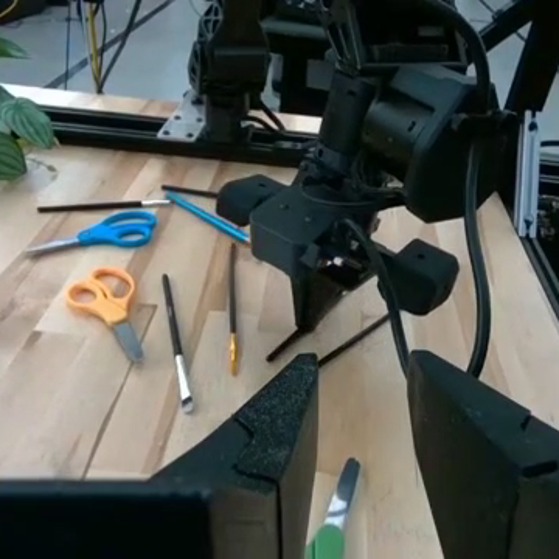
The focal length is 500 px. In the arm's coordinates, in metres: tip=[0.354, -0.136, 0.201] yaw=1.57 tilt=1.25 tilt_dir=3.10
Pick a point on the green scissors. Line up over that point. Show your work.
Green scissors: pixel (336, 520)
Where the gripper would land: below the picture
Gap right in the picture ≈ 0.025 m
Gap up in the picture ≈ 0.071 m
Picture right, in the arm's axes = (cos(yaw), sin(yaw)) = (cos(1.57), sin(1.57)) = (0.001, 1.000)
Picture up, in the arm's axes = (-sin(yaw), cos(yaw)) = (-1.000, 0.001)
Move = gap right × picture right + gap up × picture up = 0.025 × (0.001, 1.000) + 0.071 × (-1.000, 0.001) = (-0.071, 0.025) m
Target = tip + move = (0.354, -0.136) + (-0.071, 0.025) = (0.283, -0.111) m
Distance to move = √((-0.071)² + 0.025²) = 0.075 m
Lined up to begin with (within 0.02 m)? 0.075 ≥ 0.02, so no
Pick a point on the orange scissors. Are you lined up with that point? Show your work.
Orange scissors: pixel (103, 298)
Where the gripper would land: below the picture
Gap right in the picture ≈ -0.168 m
Gap up in the picture ≈ 0.247 m
Picture right, in the arm's axes = (cos(yaw), sin(yaw)) = (cos(1.57), sin(1.57)) = (0.001, 1.000)
Picture up, in the arm's axes = (-sin(yaw), cos(yaw)) = (-1.000, 0.001)
Move = gap right × picture right + gap up × picture up = -0.168 × (0.001, 1.000) + 0.247 × (-1.000, 0.001) = (-0.247, -0.168) m
Target = tip + move = (0.354, -0.136) + (-0.247, -0.168) = (0.107, -0.304) m
Distance to move = √((-0.247)² + (-0.168)²) = 0.299 m
Lined up (within 0.02 m)? 0.299 ≥ 0.02, so no
